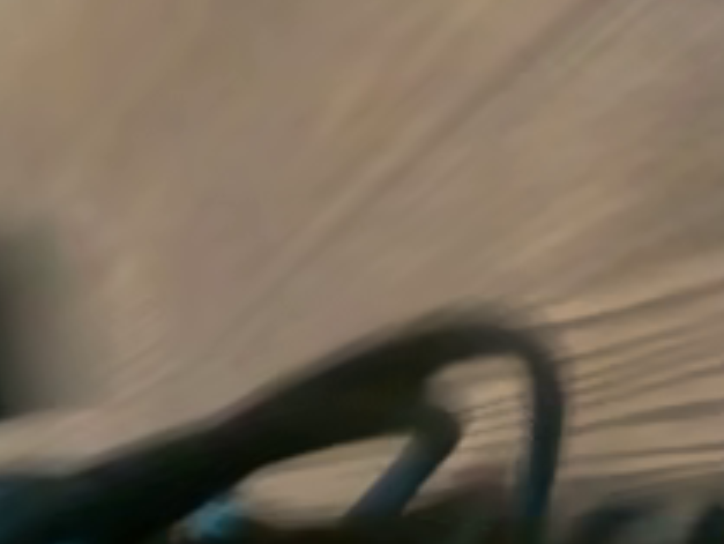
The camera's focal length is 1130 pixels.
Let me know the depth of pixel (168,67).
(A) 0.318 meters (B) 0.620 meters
(B) 0.620 meters
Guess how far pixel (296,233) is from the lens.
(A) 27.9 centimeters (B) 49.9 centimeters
(B) 49.9 centimeters
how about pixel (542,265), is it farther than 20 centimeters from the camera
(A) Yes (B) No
(A) Yes
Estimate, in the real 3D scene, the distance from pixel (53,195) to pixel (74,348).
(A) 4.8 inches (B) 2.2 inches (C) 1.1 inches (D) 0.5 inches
(A) 4.8 inches
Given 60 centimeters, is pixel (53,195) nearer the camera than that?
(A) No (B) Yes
(A) No
